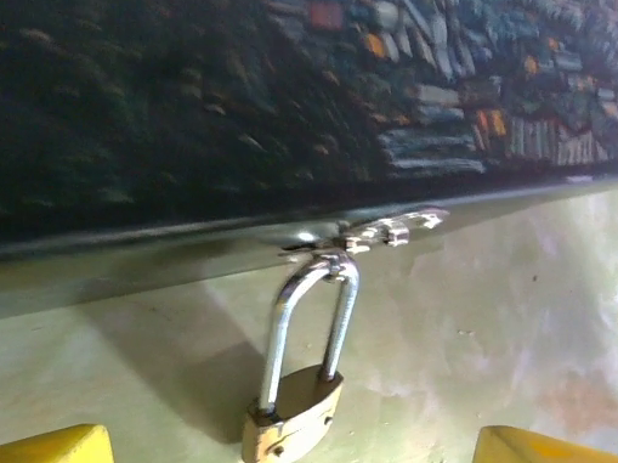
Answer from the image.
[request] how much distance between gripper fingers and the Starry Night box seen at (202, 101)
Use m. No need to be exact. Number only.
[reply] 0.06
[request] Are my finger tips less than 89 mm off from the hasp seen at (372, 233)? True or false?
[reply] True
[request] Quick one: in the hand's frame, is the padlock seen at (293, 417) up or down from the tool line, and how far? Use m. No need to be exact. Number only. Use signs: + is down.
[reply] 0.02
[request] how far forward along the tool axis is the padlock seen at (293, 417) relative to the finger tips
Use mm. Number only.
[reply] 22
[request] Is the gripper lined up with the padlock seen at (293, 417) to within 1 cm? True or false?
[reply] False
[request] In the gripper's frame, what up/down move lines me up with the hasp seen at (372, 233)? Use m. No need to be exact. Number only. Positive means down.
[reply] -0.04
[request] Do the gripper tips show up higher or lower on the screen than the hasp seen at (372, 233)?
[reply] Lower
